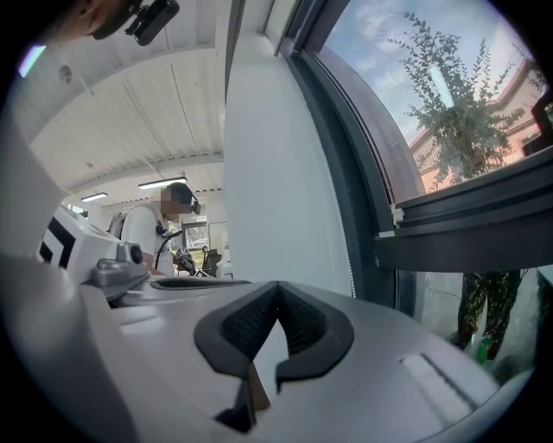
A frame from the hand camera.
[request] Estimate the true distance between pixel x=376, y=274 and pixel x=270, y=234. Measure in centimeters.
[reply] About 23.7 centimeters apart.
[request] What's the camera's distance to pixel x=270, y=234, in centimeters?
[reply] 21.6 centimeters from the camera.
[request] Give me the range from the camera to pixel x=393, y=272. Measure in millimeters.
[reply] I'd say 235 millimeters.
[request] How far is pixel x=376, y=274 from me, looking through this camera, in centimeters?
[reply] 22.5 centimeters or so.
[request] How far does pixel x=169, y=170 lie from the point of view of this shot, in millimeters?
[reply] 2357 millimeters from the camera.
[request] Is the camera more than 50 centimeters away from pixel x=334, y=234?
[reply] No.
